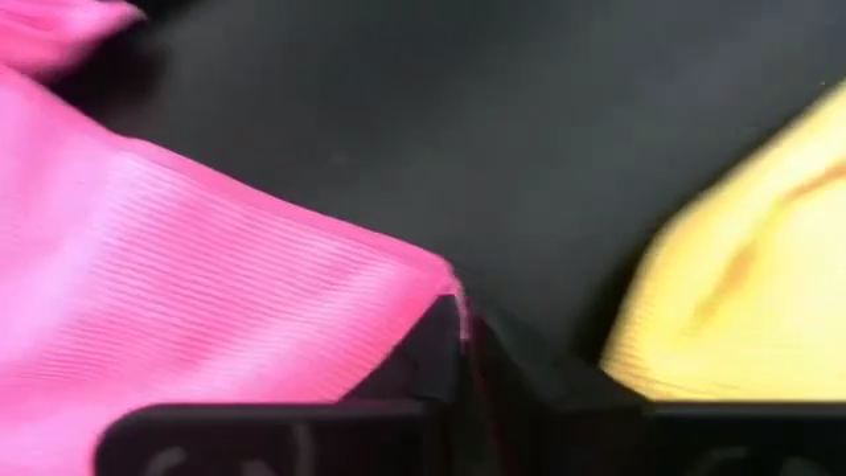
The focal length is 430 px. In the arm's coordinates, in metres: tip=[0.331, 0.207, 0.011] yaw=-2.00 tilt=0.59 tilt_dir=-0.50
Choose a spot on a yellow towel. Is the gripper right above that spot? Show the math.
Yellow towel: pixel (740, 292)
Spot straight below the gripper: (460, 319)
Offset right in the picture ≈ 0.064 m
Offset up in the picture ≈ 0.004 m
Picture right, in the arm's axes = (cos(yaw), sin(yaw)) = (cos(-2.00), sin(-2.00)) = (-0.416, -0.909)
Picture up, in the arm's axes = (-sin(yaw), cos(yaw)) = (0.909, -0.416)
Move = offset right × picture right + offset up × picture up = 0.064 × (-0.416, -0.909) + 0.004 × (0.909, -0.416) = (-0.023, -0.060) m
Goal = tip + move = (0.331, 0.207) + (-0.023, -0.060) = (0.308, 0.147) m
Length of the move = √((-0.023)² + (-0.060)²) = 0.064 m
Lined up (within 0.02 m)? 0.064 ≥ 0.02, so no
